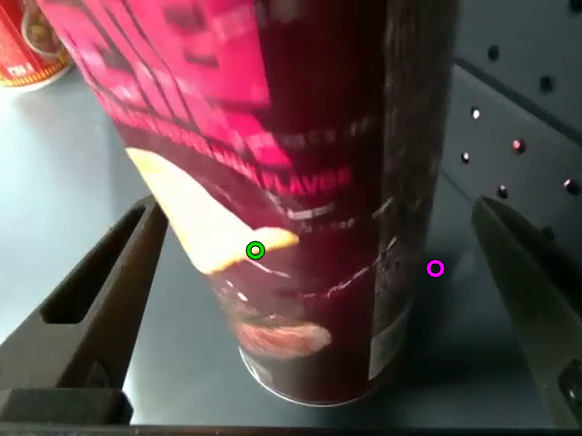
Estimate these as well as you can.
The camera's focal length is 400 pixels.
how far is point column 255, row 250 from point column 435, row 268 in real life Around 12.5 cm.
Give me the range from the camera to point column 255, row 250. Estimated at 7.8 cm.
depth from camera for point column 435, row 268 It's about 17.8 cm away.
